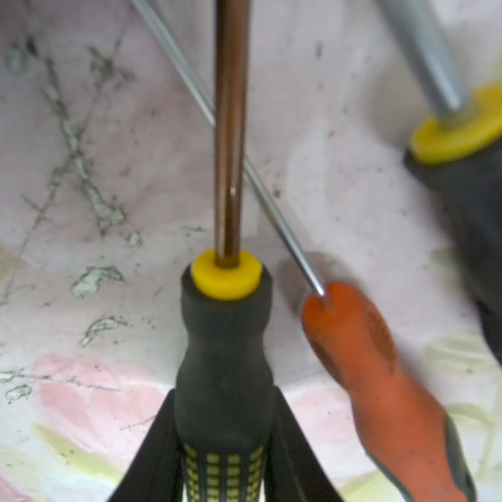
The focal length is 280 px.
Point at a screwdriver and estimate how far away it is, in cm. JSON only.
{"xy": [407, 433], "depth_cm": 7.2}
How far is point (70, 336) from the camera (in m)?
0.094
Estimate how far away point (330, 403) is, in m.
0.101
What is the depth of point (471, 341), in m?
0.081
